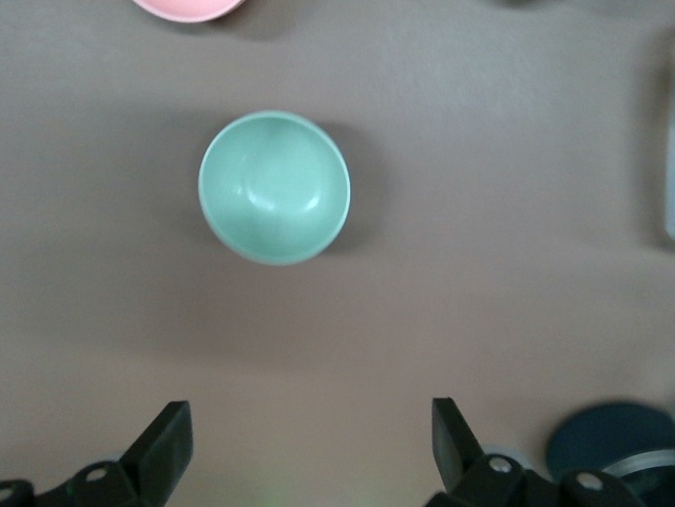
Give me the depth of the surface at 97,44. Answer in a sentence.

Its depth is about 37.5 cm.

farther from camera: the surface at 383,29 than the surface at 573,442? Write 1 for yes and 0 for no.

0

Where along the depth axis is the surface at 288,244, counting from the camera? Tell me briefly.

39.6 cm.

Distance, the surface at 383,29 to the surface at 97,44? Tell me briefly.

Straight line: 26.4 cm.

Could you work out the distance between the surface at 288,244 and the surface at 573,442? Answer in a sentence.

It's about 39.5 cm.

I'd like to know the distance between the surface at 153,211 and the surface at 17,121. Answer in a sentence.

I'd say 15.6 cm.

